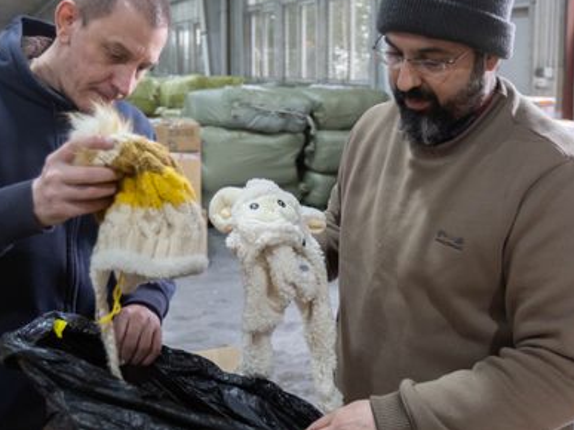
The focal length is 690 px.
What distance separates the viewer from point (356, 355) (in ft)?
4.22

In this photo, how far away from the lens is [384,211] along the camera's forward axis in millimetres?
1245

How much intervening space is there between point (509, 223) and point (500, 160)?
11cm

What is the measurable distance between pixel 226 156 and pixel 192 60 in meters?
9.25

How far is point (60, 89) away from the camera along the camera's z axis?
4.19 ft

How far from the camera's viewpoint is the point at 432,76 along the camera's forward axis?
1.17 metres

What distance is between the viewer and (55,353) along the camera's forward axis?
3.15ft

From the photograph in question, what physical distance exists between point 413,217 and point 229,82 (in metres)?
8.44

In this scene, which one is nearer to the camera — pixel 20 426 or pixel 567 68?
pixel 20 426

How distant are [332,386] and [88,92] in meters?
0.69

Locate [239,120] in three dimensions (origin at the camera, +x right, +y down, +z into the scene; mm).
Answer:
(-385, -760, 5612)

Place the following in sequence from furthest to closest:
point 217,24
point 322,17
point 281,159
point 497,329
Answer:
point 217,24, point 322,17, point 281,159, point 497,329

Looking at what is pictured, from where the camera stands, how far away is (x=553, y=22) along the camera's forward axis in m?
6.15

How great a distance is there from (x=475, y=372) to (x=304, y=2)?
9711 mm

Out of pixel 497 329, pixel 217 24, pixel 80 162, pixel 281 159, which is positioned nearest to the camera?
pixel 80 162

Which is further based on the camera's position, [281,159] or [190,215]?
[281,159]

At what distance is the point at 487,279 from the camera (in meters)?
1.10

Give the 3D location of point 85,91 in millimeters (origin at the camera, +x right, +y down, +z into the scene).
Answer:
(-365, -224, 1245)

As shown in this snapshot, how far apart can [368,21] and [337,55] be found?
1.06 m

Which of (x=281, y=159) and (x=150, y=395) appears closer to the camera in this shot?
(x=150, y=395)

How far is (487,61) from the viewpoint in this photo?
1169mm

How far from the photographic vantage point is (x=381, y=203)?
126 centimetres

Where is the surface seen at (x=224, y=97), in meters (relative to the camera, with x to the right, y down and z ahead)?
(-0.51, -0.97, 5.70)
